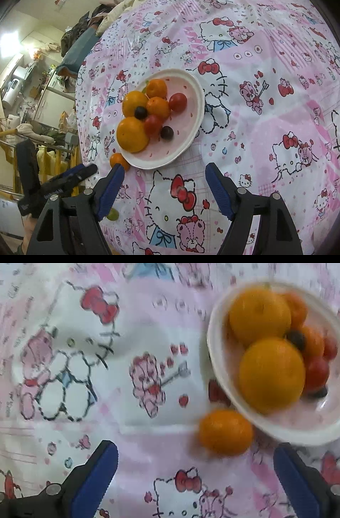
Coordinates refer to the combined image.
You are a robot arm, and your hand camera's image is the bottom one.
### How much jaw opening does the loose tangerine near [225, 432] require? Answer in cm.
4.6 cm

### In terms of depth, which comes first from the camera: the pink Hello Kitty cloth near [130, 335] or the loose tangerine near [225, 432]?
The loose tangerine

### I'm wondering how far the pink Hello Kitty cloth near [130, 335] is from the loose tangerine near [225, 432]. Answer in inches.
4.5 in

